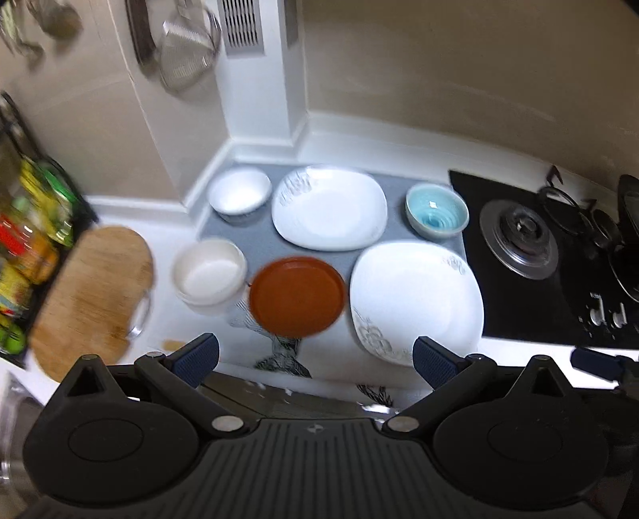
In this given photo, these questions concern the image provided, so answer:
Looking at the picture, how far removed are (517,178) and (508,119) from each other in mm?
163

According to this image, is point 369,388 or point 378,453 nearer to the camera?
point 378,453

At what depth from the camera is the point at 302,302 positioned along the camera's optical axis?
465 mm

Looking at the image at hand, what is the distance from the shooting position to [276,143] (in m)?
0.635

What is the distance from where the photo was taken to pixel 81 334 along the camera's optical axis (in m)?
0.424

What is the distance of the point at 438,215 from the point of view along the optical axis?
55.6 cm

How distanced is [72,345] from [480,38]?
3.378ft

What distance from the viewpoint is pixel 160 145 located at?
41.9 cm

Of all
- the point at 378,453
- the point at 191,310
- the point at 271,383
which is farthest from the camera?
the point at 191,310

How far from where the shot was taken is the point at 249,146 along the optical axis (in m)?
0.644

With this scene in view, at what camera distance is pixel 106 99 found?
328 millimetres

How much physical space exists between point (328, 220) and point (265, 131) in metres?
0.264

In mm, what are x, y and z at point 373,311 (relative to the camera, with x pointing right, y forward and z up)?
(88, 451, -67)

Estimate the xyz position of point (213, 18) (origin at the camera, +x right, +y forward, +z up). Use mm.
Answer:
(-173, 353, 420)

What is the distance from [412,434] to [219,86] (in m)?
0.669

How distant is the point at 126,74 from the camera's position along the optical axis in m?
0.294

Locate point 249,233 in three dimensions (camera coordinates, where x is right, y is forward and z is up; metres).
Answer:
(-0.123, 0.545, 0.063)

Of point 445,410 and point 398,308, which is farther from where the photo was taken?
point 398,308

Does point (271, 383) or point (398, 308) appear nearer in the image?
point (271, 383)

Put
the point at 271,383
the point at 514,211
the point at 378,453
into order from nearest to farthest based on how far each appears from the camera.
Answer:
the point at 378,453
the point at 271,383
the point at 514,211

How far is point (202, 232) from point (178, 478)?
21.83 inches

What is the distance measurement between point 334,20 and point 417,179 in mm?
409

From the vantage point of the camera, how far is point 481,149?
0.646 m
